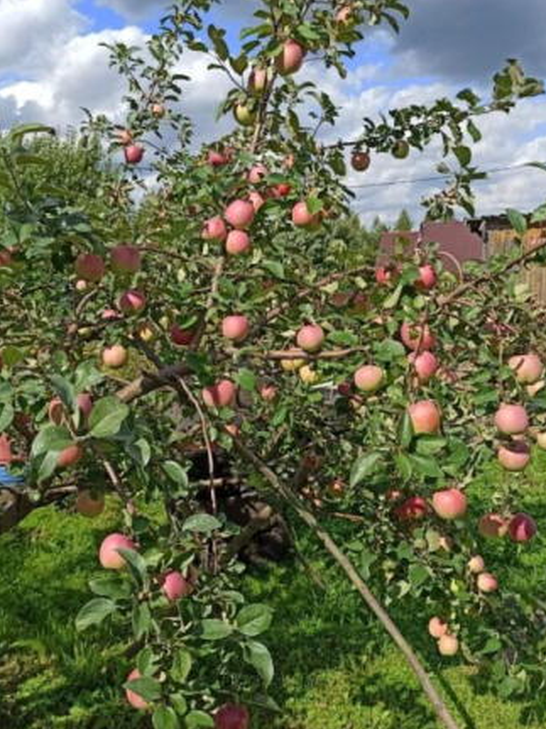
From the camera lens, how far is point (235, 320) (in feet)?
5.89

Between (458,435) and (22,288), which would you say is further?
(22,288)

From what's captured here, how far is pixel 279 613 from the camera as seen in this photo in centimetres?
350

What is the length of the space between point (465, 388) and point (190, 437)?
28.2 inches

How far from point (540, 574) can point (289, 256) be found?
102 inches

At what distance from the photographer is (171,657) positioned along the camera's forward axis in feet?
3.72

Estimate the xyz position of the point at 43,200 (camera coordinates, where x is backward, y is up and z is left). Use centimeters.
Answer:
(-142, 29, 41)

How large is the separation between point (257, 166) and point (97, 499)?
3.24ft

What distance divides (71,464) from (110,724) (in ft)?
6.17

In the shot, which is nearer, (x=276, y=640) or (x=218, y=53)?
(x=218, y=53)

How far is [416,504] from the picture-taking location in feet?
6.72

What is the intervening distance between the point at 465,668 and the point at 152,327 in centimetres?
199

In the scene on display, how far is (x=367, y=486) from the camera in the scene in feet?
7.43

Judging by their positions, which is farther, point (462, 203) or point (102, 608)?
point (462, 203)

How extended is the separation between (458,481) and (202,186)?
0.91 m

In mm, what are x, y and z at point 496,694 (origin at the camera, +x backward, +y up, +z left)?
(-2990, -1267, -858)

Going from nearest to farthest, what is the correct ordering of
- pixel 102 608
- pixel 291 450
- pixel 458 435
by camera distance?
1. pixel 102 608
2. pixel 458 435
3. pixel 291 450

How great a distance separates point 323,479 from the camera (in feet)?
9.74

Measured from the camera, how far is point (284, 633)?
332cm

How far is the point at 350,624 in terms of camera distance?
11.3 ft

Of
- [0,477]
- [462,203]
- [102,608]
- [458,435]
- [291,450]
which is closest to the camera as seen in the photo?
[102,608]

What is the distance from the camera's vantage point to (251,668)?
2.36 m

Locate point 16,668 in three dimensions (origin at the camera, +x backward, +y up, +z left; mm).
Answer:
(-3049, -1171, 988)
